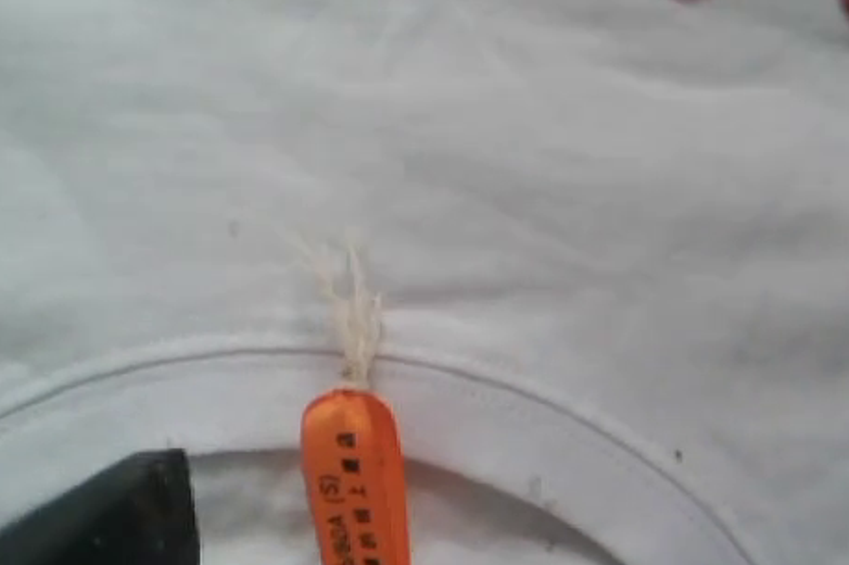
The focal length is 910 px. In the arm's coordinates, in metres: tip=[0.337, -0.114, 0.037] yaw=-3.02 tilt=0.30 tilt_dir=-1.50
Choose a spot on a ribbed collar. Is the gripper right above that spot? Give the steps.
Ribbed collar: pixel (553, 436)
Going straight down, the gripper lands at: (553, 430)
Offset right in the picture ≈ 0.000 m
Offset up in the picture ≈ -0.001 m
Picture right, in the arm's axes = (cos(yaw), sin(yaw)) = (cos(-3.02), sin(-3.02)) = (-0.993, -0.121)
Picture up, in the arm's axes = (-sin(yaw), cos(yaw)) = (0.121, -0.993)
Move = offset right × picture right + offset up × picture up = 0.000 × (-0.993, -0.121) + (-0.001) × (0.121, -0.993) = (0.000, 0.001) m
New position = tip + move = (0.337, -0.114) + (0.000, 0.001) = (0.337, -0.113) m
Length of the move = √(0.000² + 0.001²) = 0.001 m
Lined up (within 0.02 m)? 0.001 < 0.02, so yes
